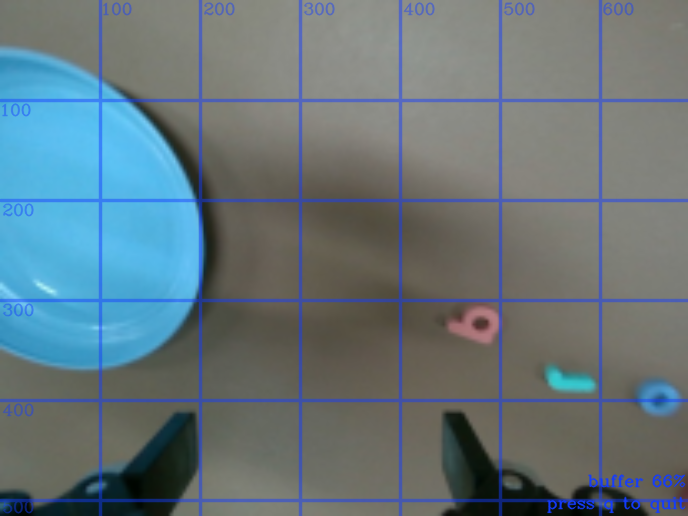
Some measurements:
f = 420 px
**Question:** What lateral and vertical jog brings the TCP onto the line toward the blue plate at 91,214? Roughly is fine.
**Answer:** Correction is 6 inches to the left and 3 inches up.

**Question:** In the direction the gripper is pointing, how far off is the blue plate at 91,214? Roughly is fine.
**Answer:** That'd be 4 inches.

